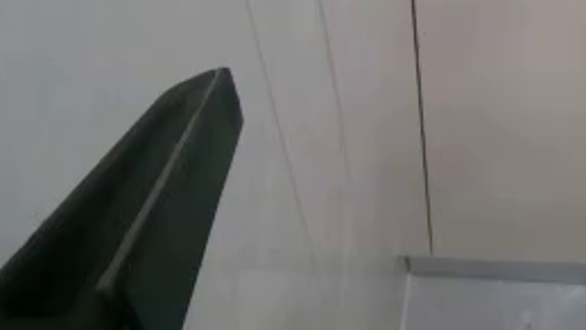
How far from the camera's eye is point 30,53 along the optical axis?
6.77 inches

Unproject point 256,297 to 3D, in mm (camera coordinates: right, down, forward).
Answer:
(-14, 56, 331)

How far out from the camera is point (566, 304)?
77.5 cm

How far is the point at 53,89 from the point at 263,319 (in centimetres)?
18.5

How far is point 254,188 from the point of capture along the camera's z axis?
312mm

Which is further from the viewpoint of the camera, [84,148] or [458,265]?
[458,265]

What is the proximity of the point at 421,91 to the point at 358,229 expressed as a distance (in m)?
0.13

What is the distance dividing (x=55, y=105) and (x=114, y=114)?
2.6 cm

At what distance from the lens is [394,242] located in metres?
0.71

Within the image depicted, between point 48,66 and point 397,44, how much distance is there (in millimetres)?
401

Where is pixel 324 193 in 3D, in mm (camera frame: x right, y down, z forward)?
(19, 15, 426)

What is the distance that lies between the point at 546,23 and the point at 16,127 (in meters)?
0.42

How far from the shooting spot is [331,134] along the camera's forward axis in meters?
0.44

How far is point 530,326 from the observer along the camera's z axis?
2.515 feet

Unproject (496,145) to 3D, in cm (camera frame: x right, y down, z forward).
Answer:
(17.0, -1.6, 60.4)

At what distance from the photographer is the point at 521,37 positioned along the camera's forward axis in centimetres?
51.6

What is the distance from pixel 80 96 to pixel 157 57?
39 mm

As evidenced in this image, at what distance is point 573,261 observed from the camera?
2.287 feet

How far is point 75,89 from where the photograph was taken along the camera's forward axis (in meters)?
0.19
